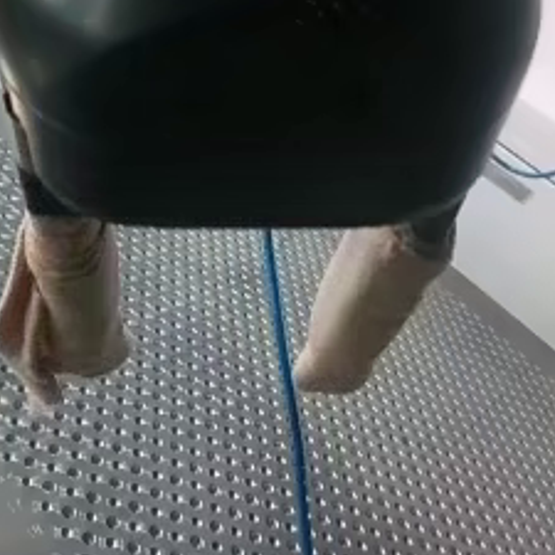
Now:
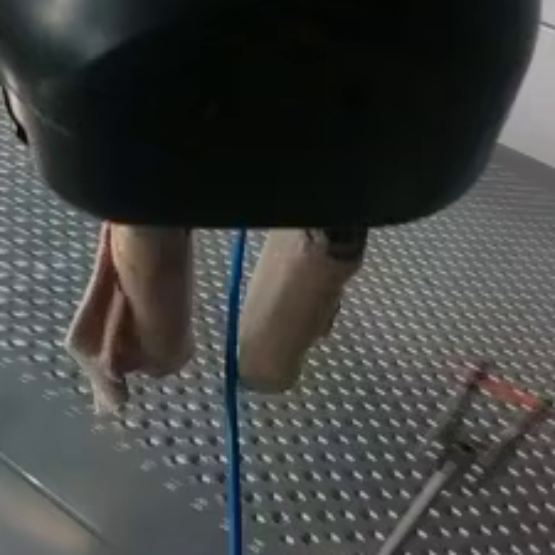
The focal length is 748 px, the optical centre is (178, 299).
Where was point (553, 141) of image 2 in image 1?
[545, 303]
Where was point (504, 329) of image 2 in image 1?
[464, 505]
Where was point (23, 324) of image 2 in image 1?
out of view
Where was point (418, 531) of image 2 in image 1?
out of view
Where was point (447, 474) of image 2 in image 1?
out of view
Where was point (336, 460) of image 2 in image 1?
out of view
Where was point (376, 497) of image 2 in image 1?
out of view
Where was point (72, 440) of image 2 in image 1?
[7, 535]
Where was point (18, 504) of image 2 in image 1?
out of view
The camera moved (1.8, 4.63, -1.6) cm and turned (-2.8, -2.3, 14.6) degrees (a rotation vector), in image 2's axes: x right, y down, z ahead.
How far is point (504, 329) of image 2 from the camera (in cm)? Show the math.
Match in image 1: (464, 505)
Lens distortion: small
With the camera's turn undone = (464, 505) rotated by (2.8, 2.3, -14.6) degrees = (534, 387)
Parallax in y = 387 - 329 = 58 px
Pixels from centre = 387 - 299 = 88 px
Depth = (focal length * move down - pixels from centre * move ahead) / parallax = (748 * 4.63 - 88 * (-1.6)) / 58 = (3463.24 - (-140.8)) / 58 = 3604.04 / 58 = 62.1 cm
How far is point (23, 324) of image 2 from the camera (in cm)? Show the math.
Match in image 1: out of view, so can't triangulate
Estimated depth ≈ 51.9 cm
